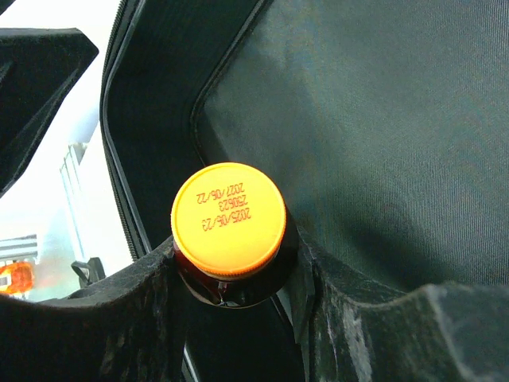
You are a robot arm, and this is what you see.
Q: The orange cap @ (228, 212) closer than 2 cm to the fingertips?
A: Nope
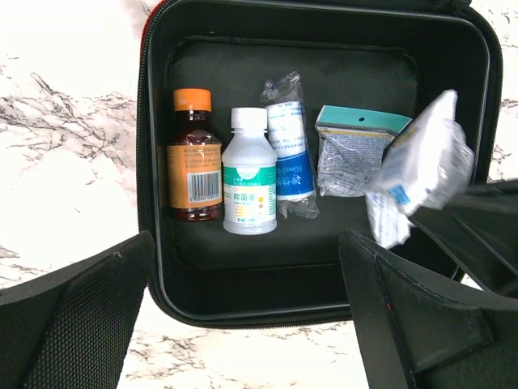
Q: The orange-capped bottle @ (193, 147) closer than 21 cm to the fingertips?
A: Yep
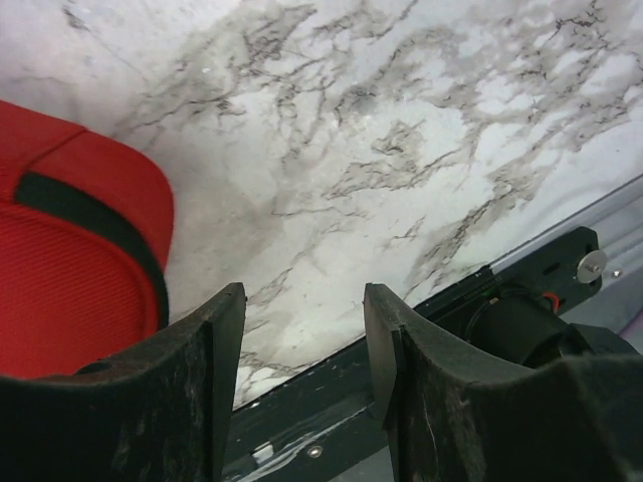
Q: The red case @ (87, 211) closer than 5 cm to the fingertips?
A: Nope
